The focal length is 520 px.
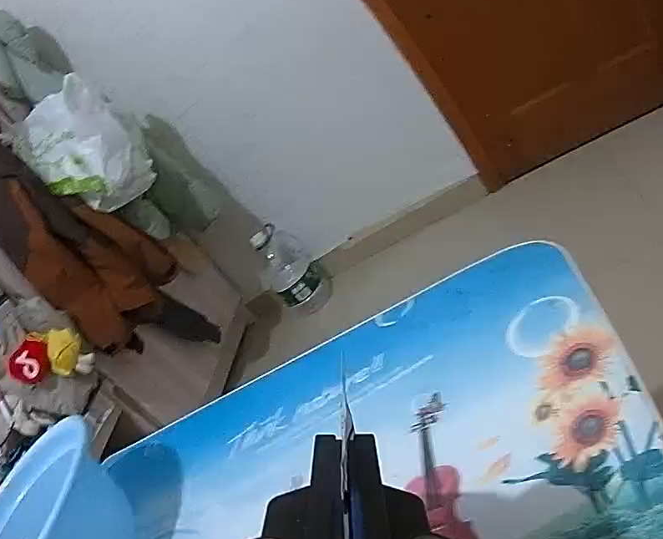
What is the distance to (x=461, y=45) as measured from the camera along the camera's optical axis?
4.431 feet

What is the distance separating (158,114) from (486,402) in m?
1.581

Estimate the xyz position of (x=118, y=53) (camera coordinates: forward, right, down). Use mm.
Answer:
(1470, -694, -718)

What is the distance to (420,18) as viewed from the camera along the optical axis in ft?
4.349

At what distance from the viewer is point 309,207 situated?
5.690 feet

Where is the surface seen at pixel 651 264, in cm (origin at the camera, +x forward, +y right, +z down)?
(96.1, 69.8, -2.4)

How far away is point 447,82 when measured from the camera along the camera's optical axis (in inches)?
55.89

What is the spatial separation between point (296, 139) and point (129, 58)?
624 millimetres

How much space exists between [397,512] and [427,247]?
5.055 ft

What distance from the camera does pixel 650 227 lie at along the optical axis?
1.032 meters

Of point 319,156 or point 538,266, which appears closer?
point 538,266

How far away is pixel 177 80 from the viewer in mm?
1516

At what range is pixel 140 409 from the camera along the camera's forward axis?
4.295ft

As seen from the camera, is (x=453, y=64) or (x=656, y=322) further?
(x=453, y=64)

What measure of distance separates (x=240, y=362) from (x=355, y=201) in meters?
0.699

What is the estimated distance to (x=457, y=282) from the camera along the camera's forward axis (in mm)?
396

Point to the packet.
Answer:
(343, 409)

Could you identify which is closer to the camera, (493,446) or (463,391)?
(493,446)
